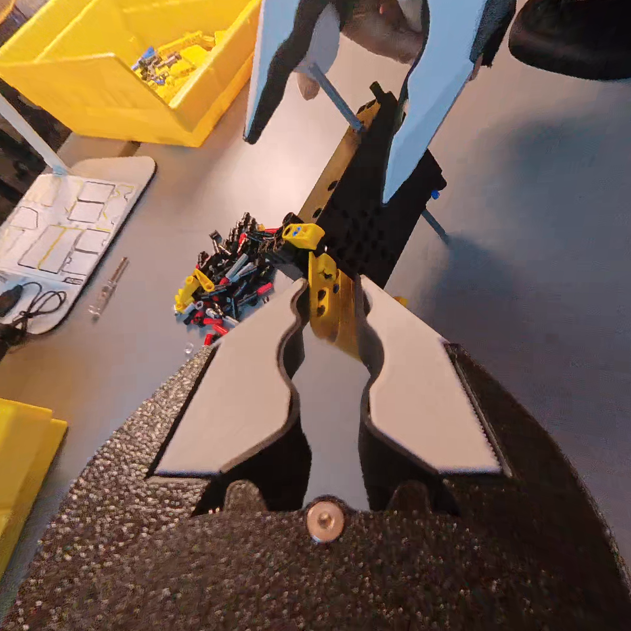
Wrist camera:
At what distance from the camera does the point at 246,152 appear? 33.8 cm
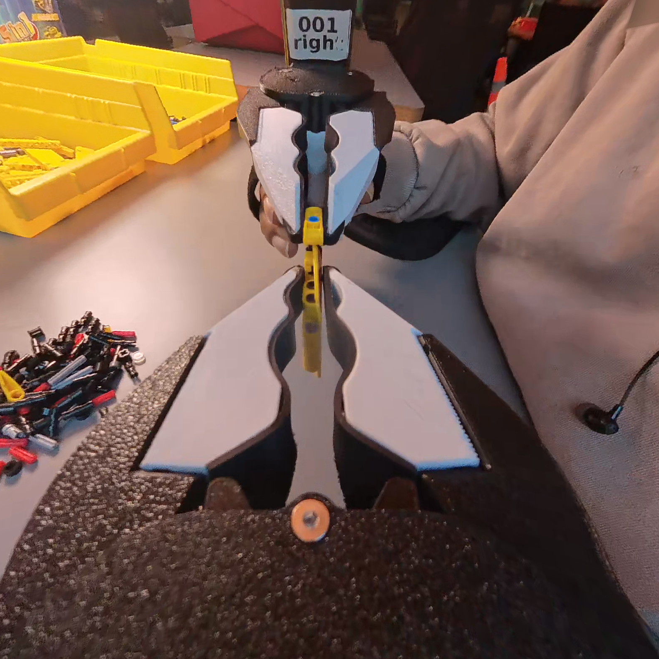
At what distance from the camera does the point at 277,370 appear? 8.6 cm
